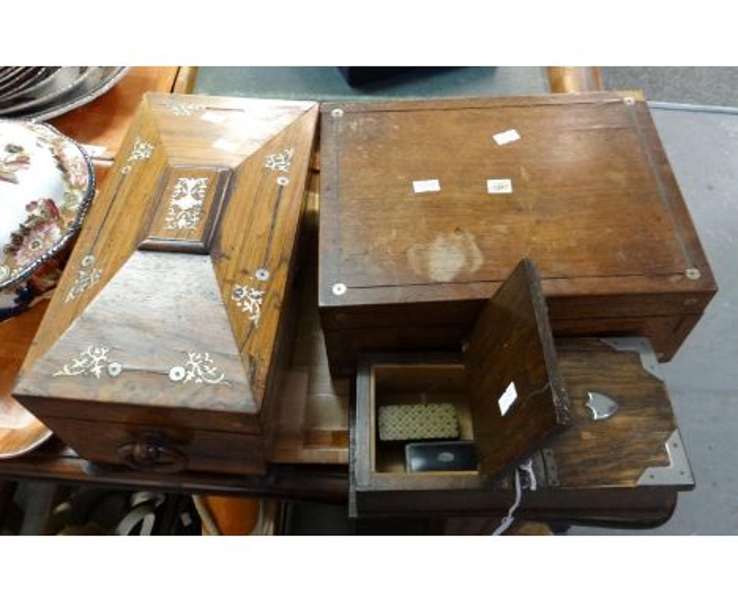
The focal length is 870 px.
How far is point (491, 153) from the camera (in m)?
0.913
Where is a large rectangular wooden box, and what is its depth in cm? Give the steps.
Location: (502, 213)
Endpoints: (322, 216), (691, 222)
Size in the image = √((691 - 322)² + (222 - 216)²) = 369 px
Real size ≈ 36.7 cm
Distance from the camera = focal length · real size / size in the image = 870 · 36.7 / 369 = 86.5 cm
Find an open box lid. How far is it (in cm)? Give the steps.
Location: (514, 374)
Endpoints: (506, 467), (522, 260)
Size in the image = √((522 - 506)² + (467 - 260)²) = 208 px
Real size ≈ 17.9 cm
Distance from the camera = focal length · real size / size in the image = 870 · 17.9 / 208 = 74.9 cm
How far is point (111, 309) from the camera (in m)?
0.795
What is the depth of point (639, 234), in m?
0.847
